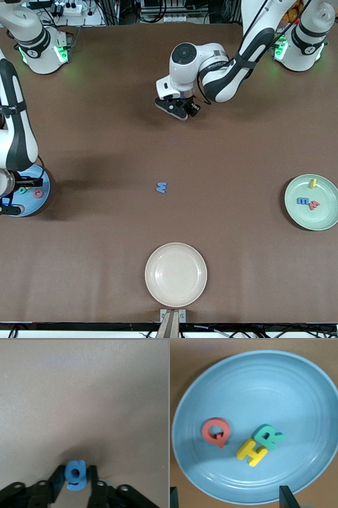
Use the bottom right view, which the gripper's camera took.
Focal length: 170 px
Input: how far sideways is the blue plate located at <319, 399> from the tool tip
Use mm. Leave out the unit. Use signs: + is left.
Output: -102
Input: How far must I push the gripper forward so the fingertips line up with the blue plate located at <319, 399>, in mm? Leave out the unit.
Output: 41
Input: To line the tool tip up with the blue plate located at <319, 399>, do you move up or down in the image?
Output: up
